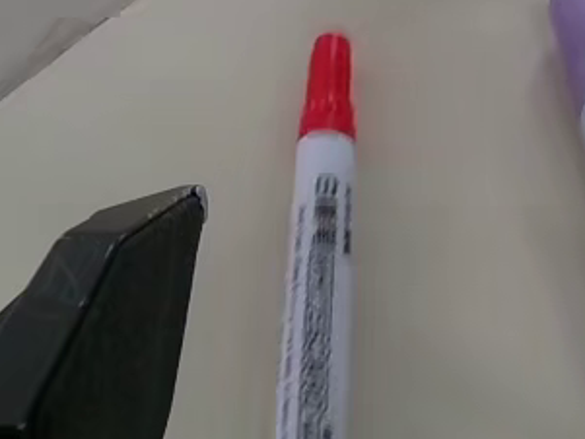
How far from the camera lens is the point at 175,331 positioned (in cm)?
9.4

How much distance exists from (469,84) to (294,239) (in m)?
0.06

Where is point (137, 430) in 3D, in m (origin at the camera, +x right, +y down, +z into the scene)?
(-0.015, 0.021, 0.081)

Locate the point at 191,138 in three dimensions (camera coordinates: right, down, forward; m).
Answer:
(-0.024, -0.020, 0.191)

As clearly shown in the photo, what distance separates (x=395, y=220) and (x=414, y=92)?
0.114ft

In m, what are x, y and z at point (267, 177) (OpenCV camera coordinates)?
(-0.006, -0.010, 0.181)

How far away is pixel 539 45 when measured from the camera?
18.2cm

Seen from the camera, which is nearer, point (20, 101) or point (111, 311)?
point (111, 311)

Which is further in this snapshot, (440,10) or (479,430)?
(440,10)

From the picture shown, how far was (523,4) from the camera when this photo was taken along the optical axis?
18.9 cm

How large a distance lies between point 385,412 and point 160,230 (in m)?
0.08

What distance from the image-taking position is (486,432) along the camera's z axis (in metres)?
0.15

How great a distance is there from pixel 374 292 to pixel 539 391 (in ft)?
0.13

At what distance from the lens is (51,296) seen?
0.07 m

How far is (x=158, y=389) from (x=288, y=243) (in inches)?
3.45

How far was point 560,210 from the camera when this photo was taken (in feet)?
0.53

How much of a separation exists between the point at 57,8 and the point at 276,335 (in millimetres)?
118

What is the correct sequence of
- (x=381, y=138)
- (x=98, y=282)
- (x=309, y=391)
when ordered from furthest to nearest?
1. (x=381, y=138)
2. (x=309, y=391)
3. (x=98, y=282)

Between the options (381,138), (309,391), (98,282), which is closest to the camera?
(98,282)

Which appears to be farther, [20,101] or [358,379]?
[20,101]

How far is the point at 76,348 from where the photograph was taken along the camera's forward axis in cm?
6.9

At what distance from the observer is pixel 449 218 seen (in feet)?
0.55

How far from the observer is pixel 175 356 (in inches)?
3.70
